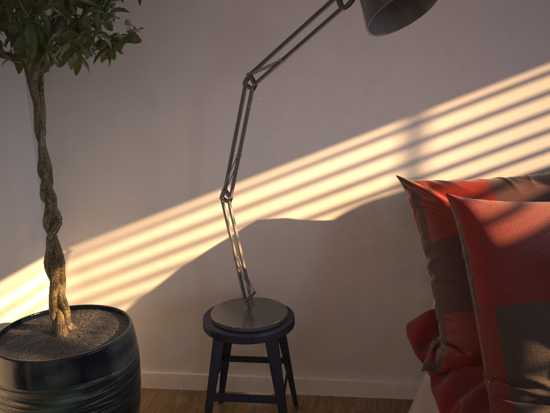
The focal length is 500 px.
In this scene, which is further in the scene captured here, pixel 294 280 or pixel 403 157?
pixel 294 280

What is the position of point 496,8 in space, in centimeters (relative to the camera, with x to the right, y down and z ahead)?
(77, -69, 178)

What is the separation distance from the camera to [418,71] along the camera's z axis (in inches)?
72.8

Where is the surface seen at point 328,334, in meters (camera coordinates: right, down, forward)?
(0.23, 0.54, 2.09)

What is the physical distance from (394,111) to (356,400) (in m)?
1.20

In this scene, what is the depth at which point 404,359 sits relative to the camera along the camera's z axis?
208 cm

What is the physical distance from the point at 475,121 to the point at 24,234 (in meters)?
1.78

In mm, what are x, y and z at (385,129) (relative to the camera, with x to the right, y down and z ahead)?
(414, -289, 1901)

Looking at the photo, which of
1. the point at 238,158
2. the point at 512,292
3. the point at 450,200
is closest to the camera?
the point at 512,292

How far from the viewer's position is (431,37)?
1.82 m

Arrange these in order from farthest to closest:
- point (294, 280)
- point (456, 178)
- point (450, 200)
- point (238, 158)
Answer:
point (294, 280) → point (456, 178) → point (238, 158) → point (450, 200)

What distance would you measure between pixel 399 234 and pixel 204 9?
1120 millimetres

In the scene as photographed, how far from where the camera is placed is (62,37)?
1.26 meters

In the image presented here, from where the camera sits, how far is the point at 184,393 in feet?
7.13

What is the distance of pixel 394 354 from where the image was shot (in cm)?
208

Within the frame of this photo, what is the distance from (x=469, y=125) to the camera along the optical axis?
73.5 inches

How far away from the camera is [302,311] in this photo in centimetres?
208

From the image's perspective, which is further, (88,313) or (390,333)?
(390,333)

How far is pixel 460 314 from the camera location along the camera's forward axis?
1.52 metres

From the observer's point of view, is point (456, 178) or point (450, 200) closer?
point (450, 200)

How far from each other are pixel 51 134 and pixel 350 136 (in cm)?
118

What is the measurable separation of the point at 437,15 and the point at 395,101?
323 mm

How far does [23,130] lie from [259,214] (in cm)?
97
